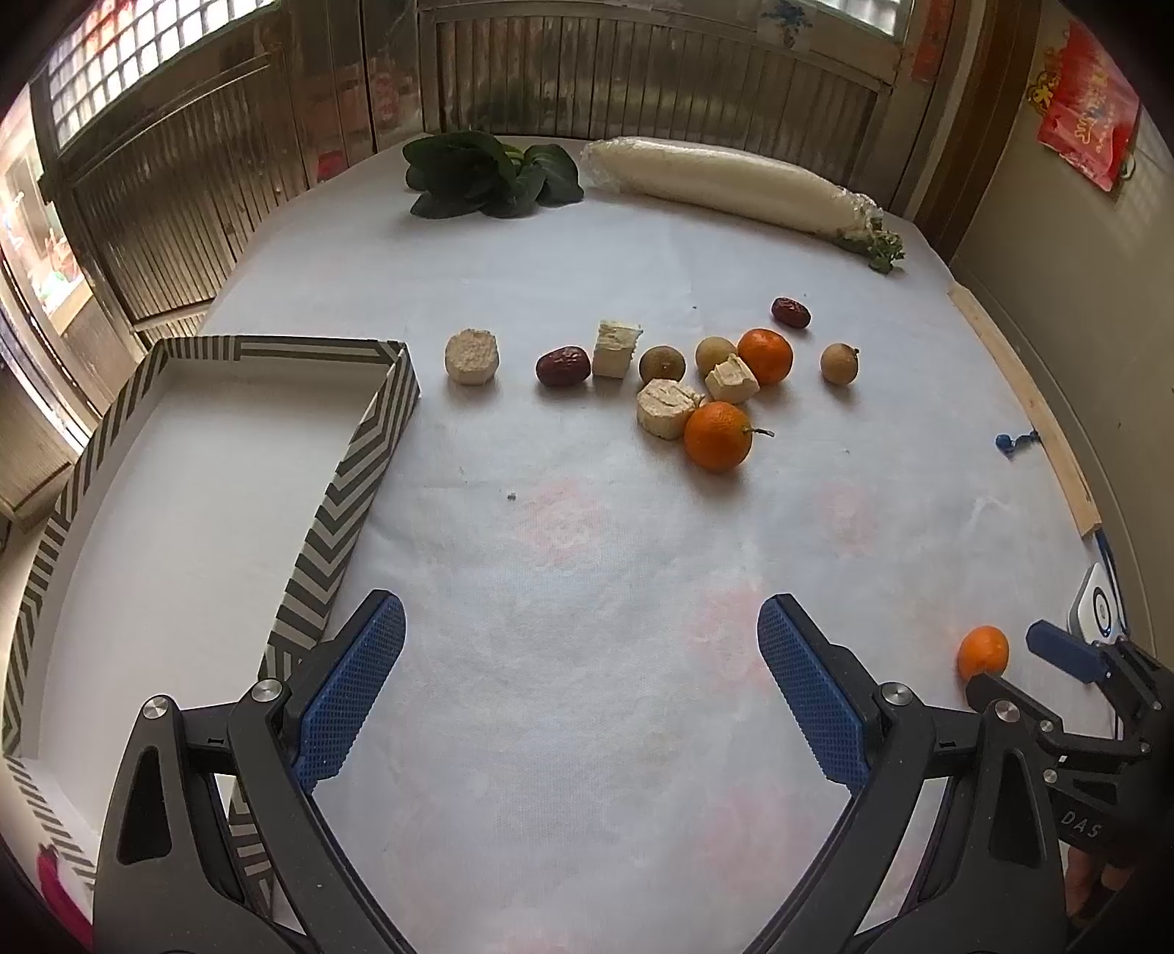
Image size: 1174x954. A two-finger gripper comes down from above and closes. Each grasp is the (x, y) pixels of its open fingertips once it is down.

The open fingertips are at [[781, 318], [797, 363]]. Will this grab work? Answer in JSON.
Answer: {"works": false, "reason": "misses"}

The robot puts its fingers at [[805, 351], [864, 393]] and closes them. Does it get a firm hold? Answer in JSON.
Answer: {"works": true}

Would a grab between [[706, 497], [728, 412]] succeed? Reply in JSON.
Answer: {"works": true}

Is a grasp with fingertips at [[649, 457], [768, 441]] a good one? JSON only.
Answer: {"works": true}

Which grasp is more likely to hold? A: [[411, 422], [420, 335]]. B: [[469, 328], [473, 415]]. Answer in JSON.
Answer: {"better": "B", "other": "misses"}

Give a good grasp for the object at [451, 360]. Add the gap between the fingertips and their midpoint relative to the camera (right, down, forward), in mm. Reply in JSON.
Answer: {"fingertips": [[475, 415], [491, 327]], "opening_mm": 68, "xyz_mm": [-52, -60, 233]}

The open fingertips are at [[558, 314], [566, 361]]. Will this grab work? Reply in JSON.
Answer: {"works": false, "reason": "finger_hits_object"}

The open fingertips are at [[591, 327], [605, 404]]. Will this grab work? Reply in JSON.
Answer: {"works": true}

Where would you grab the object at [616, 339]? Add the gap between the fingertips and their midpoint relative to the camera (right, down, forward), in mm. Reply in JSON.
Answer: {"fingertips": [[578, 339], [594, 392]], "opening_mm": 42, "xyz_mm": [3, -62, 236]}

